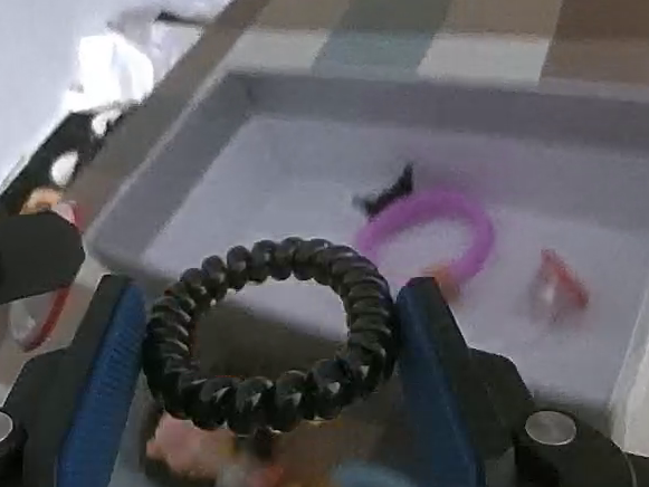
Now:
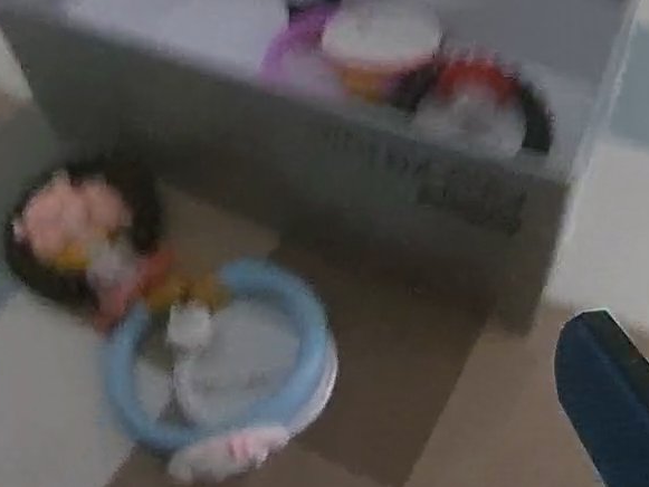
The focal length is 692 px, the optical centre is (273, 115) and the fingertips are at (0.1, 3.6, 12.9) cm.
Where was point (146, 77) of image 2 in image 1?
[245, 321]
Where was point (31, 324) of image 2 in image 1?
out of view
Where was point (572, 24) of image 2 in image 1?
[627, 187]
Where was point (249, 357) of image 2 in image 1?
out of view
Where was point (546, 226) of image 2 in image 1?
[618, 400]
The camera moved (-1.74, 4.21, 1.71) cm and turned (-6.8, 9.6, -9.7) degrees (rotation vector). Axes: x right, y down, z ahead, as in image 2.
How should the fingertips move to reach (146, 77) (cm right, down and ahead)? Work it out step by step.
Same point in image 1: (245, 321)
Lens distortion: small
Corrected for the turn = (245, 321) rotated by (6.8, -9.6, 9.7) degrees = (102, 221)
Parallax in y = 221 - 77 = 144 px
Pixels from centre = 221 - 115 = 106 px
Depth = (focal length × move down - pixels from centre × move ahead) / parallax = (692 × 4.21 - 106 × 1.71) / 144 = (2913.32 - 181.26) / 144 = 2732.06 / 144 = 19.0 cm
Right of the camera = (x - centre x) × depth / focal length = (146 - 273) × 19.0 / 692 = -3.5 cm
Down from the camera = (y - centre y) × depth / focal length = (77 - 115) × 19.0 / 692 = -1.0 cm
From the fingertips = (right, down, depth) - fingertips = (-3.5, -1.0, 19.0) - (0.1, 3.6, 12.9) = (-3.6, -4.6, 6.1) cm
Would the fingertips close on that exact spot? no
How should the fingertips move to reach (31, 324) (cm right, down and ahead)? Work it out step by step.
Same point in image 1: out of view, so can't triangulate
Depth by eye ≈ 19.1 cm
Right of the camera ≈ -7.2 cm
Down from the camera ≈ 6.3 cm
From the fingertips = (right, down, depth) - fingertips = (-7.2, 6.3, 19.1) - (0.1, 3.6, 12.9) = (-7.3, 2.7, 6.2) cm
Would the fingertips close on that exact spot? no
